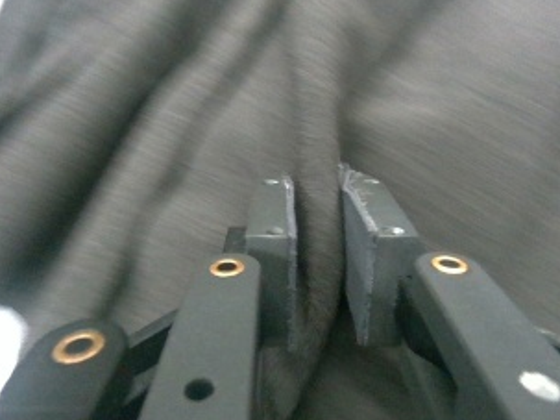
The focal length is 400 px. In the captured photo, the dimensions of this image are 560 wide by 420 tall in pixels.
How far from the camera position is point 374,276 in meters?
0.08

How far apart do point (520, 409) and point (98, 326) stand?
0.195 feet

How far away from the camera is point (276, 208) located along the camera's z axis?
0.09 metres

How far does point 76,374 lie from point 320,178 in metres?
0.07

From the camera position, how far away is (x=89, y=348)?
61 mm

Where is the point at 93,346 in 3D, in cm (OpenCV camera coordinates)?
(-2.8, 2.1, 6.1)

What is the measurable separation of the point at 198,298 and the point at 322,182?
0.172ft

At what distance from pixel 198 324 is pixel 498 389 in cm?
4.1

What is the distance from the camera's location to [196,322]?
0.06 m

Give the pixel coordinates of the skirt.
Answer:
[494, 132]

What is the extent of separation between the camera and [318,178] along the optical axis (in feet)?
0.35

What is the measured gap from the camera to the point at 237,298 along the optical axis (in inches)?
2.63

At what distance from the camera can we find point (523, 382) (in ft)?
0.16

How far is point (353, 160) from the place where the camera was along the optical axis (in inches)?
4.75

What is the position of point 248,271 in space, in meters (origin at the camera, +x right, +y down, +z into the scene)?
(-0.006, 0.011, 0.074)
